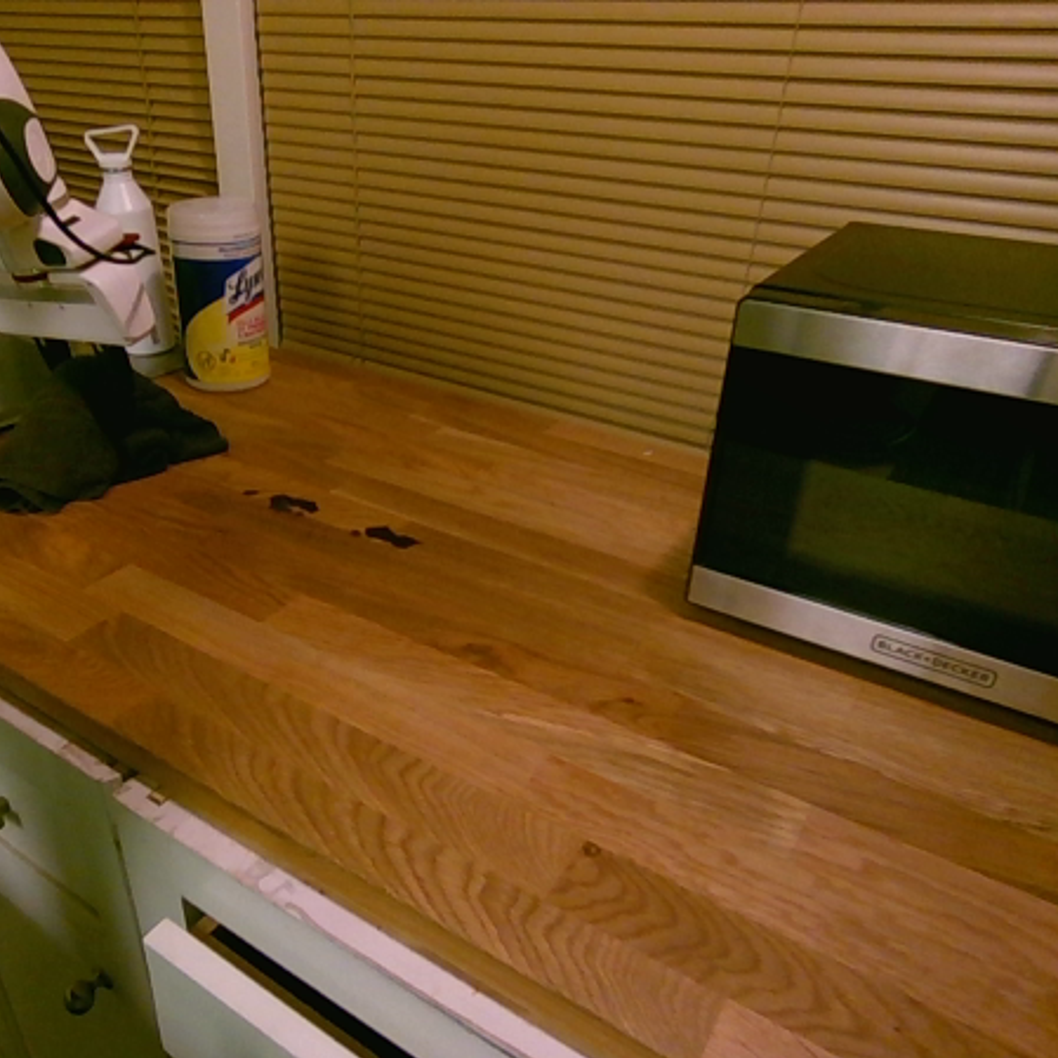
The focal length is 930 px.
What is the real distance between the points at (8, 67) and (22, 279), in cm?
16.9
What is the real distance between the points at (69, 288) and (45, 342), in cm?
9.9
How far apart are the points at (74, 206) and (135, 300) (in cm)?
9.9
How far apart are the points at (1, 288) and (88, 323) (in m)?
0.114
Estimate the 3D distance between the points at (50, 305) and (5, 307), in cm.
7.0
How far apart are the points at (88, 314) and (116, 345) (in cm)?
3.9
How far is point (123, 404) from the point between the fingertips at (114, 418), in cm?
5.0
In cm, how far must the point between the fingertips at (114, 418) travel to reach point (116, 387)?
6.2
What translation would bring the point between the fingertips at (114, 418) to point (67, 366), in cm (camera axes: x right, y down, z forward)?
-4.1, -4.9, -2.0
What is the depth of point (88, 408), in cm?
96.6
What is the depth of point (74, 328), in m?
0.863
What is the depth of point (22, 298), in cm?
87.5
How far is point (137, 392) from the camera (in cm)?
91.6
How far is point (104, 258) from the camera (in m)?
0.810
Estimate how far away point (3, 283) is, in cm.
88.1
